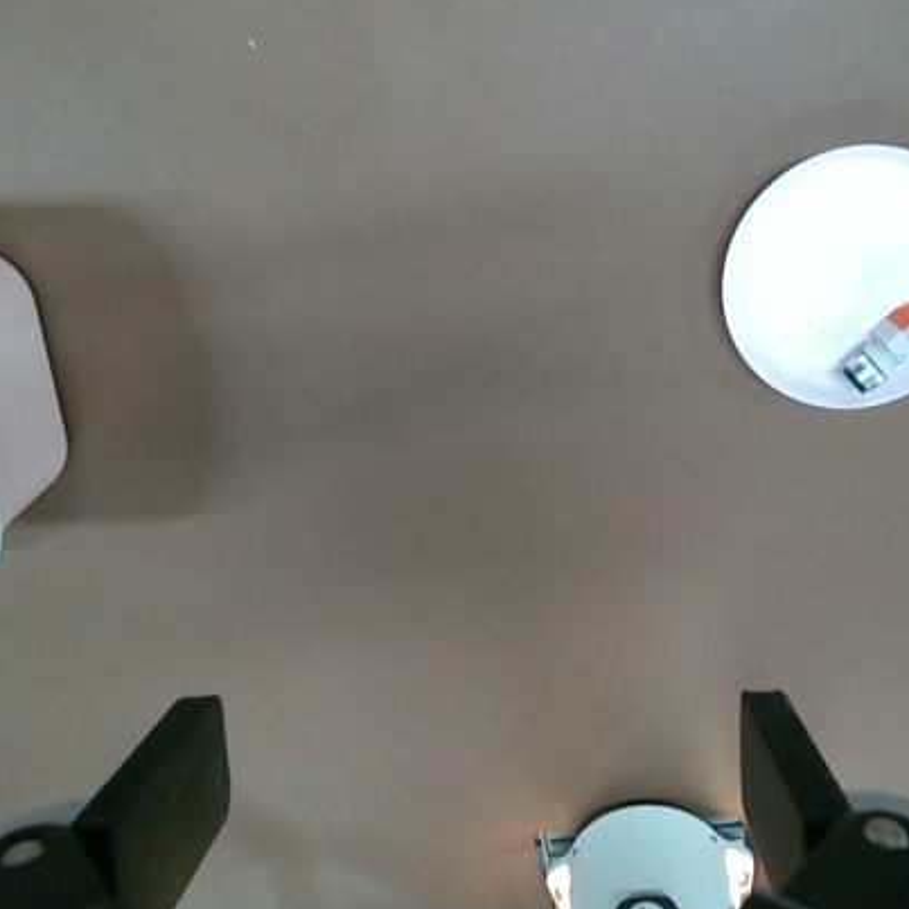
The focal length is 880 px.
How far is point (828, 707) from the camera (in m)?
0.737
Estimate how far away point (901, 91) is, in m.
0.578
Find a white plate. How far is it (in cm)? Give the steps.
Pixel: (869, 228)
Endpoints: (858, 145), (858, 407)
Apparent size = 407 - 145 = 262 px
Physical size ≈ 18.3 cm
Depth = focal length · physical size / apparent size = 880 · 18.3 / 262 = 61.5 cm
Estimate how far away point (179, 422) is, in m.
0.681
